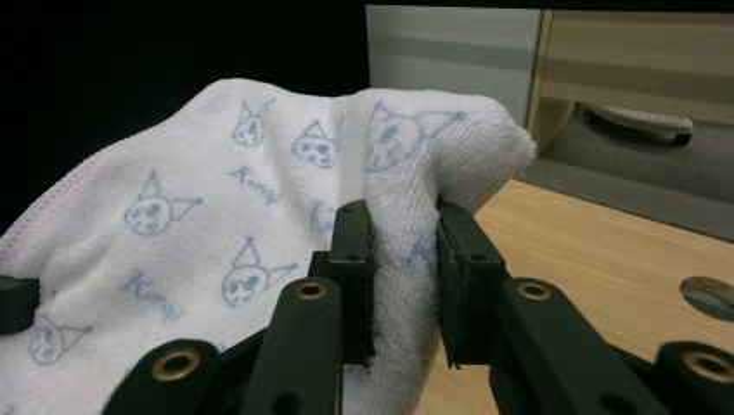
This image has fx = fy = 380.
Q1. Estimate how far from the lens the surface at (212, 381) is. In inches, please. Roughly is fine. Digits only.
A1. 2

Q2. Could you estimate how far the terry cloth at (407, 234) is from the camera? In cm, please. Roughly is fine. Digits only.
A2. 9

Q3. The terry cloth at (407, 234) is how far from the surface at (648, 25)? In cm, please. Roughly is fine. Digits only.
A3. 136

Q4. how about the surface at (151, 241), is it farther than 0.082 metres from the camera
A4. yep

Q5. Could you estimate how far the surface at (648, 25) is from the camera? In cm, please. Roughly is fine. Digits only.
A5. 106

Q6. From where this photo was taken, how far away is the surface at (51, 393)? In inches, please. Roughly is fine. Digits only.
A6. 4

